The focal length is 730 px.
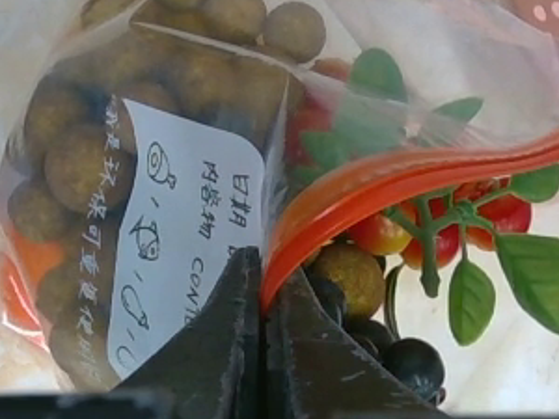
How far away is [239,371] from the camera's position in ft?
0.289

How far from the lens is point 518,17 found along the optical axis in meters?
0.390

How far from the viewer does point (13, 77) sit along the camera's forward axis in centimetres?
32.2

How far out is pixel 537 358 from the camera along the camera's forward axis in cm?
42.1

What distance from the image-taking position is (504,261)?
0.201 meters

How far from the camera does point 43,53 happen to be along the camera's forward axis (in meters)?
0.324

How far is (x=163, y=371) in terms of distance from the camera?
0.088 meters

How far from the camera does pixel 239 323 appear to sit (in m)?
0.104

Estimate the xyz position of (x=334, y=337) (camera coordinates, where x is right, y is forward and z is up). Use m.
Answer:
(0.007, 0.100, -0.017)

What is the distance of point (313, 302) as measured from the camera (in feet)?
0.382
